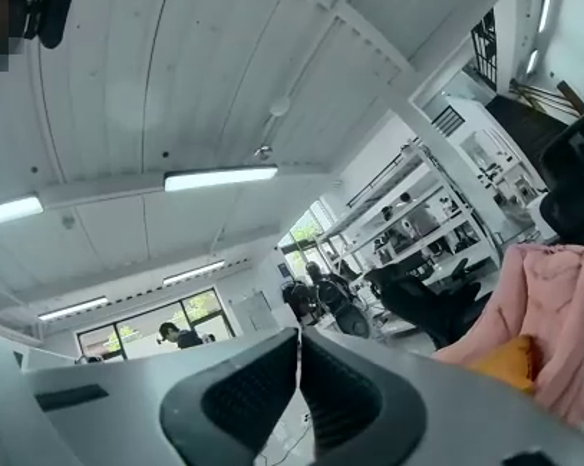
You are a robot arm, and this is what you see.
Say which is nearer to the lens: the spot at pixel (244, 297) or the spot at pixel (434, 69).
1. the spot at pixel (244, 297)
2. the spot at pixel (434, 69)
2
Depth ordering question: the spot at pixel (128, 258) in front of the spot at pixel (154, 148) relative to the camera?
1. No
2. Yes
1
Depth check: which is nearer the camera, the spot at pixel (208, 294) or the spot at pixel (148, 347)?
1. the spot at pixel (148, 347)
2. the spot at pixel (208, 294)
1
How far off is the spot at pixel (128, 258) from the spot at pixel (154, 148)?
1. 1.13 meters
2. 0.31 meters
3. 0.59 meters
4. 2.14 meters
4
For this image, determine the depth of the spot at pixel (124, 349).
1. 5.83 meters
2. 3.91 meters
2
